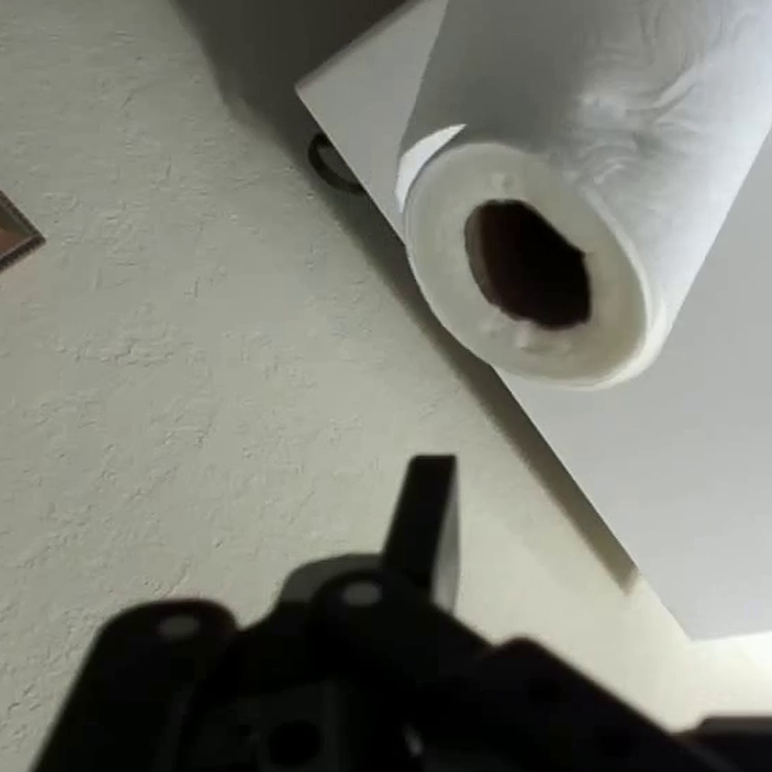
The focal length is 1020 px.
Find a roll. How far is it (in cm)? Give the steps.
Position in the image: (651, 59)
Opposite edges: (437, 36), (757, 156)
Size in pixels = √((757 - 437)² + (156 - 36)²) = 342 px
Physical size ≈ 11.4 cm
Depth = focal length · physical size / size in pixels = 1020 · 11.4 / 342 = 34.0 cm
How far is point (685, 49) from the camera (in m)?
0.32
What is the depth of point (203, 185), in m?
0.68
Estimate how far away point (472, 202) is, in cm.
31.2
